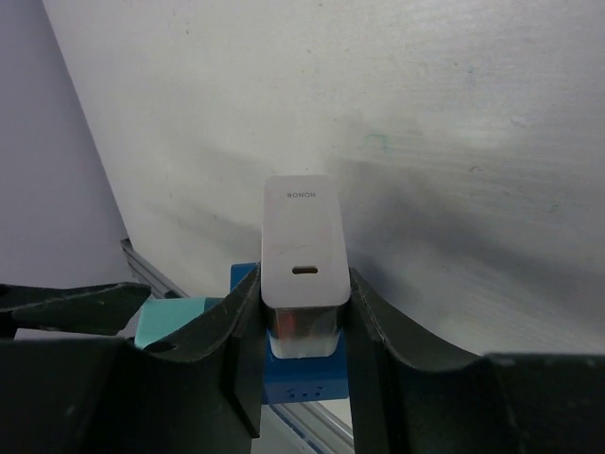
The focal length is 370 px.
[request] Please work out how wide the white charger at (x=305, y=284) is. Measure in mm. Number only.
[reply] 29
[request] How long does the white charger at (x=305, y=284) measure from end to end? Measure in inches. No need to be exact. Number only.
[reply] 3
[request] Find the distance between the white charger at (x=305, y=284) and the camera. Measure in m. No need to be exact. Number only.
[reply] 0.12
